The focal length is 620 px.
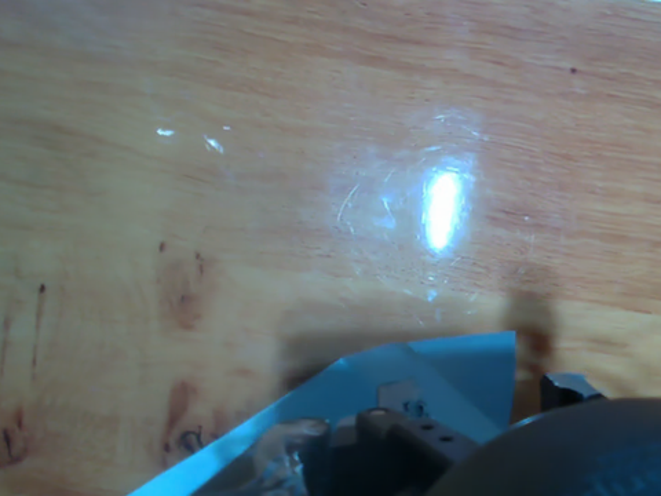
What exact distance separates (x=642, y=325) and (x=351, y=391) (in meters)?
0.153

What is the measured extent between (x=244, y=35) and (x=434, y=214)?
0.450ft

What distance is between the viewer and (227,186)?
1.086ft

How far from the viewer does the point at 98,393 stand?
0.332 m

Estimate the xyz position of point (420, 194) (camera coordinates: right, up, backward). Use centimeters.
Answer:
(4.7, 2.8, -32.3)

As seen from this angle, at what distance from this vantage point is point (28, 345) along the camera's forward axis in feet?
1.102

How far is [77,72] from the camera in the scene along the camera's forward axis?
1.112ft

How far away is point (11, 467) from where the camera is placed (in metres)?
0.334

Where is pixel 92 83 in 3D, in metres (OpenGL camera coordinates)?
(-0.124, 0.086, -0.338)

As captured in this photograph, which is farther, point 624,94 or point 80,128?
point 80,128

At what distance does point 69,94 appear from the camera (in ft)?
1.111

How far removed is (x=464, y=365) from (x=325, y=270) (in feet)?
0.283

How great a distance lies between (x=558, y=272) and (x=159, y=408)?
0.717 feet

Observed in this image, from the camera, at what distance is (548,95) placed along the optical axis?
320 mm

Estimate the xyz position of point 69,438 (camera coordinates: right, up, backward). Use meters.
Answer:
(-0.134, -0.099, -0.333)

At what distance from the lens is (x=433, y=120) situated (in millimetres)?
324

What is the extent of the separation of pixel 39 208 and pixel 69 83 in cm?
6.8

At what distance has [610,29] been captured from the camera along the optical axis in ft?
1.047

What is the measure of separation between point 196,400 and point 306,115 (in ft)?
0.522
